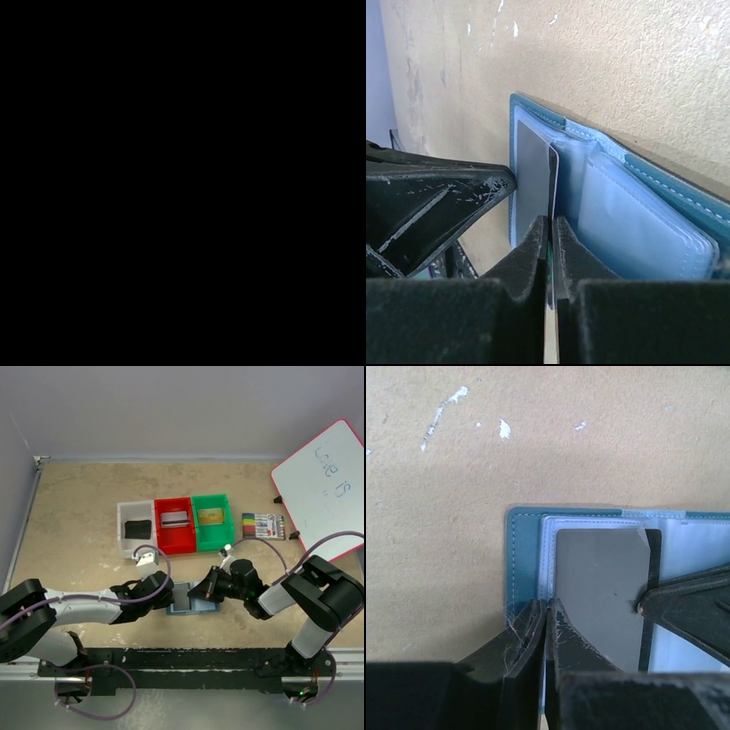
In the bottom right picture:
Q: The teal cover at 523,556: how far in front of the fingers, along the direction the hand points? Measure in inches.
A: Around 0.7 inches.
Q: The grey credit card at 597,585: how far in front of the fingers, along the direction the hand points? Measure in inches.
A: Around 0.7 inches.
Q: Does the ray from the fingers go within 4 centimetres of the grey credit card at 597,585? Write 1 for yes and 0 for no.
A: 1
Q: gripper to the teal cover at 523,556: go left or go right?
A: Left.
